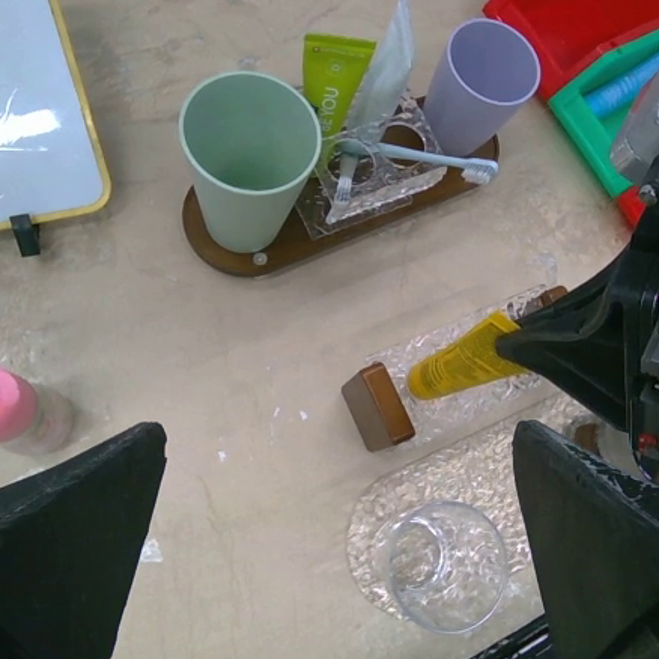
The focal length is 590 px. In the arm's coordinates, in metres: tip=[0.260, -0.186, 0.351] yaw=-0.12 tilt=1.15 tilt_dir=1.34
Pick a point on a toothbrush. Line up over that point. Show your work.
Toothbrush: at (431, 157)
Where the gripper would land: (256, 492)
Error right in the picture ≈ 0.106 m
Error up in the picture ≈ 0.234 m
Picture right, in the arm's axes = (cos(yaw), sin(yaw)) = (cos(-0.12), sin(-0.12)) = (0.993, -0.120)
Picture up, in the arm's axes = (-sin(yaw), cos(yaw)) = (0.120, 0.993)
Move = error right · picture right + error up · picture up = 0.106 · (0.993, -0.120) + 0.234 · (0.120, 0.993) = (0.133, 0.220) m
Target = tip + move = (0.260, -0.186) + (0.133, 0.220) = (0.393, 0.034) m
Length of the move = √(0.133² + 0.220²) = 0.257 m
Lined up before the move (within 0.02 m)? 0.257 ≥ 0.02, so no
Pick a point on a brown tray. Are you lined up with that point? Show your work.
Brown tray: at (218, 253)
Where the gripper would land: (256, 492)
Error right in the picture ≈ -0.042 m
Error up in the picture ≈ 0.184 m
Picture right, in the arm's axes = (cos(yaw), sin(yaw)) = (cos(-0.12), sin(-0.12)) = (0.993, -0.120)
Picture up, in the arm's axes = (-sin(yaw), cos(yaw)) = (0.120, 0.993)
Move = error right · picture right + error up · picture up = -0.042 · (0.993, -0.120) + 0.184 · (0.120, 0.993) = (-0.020, 0.188) m
Target = tip + move = (0.260, -0.186) + (-0.020, 0.188) = (0.240, 0.002) m
Length of the move = √((-0.020)² + 0.188²) = 0.189 m
Lined up (within 0.02 m)? 0.189 ≥ 0.02, so no
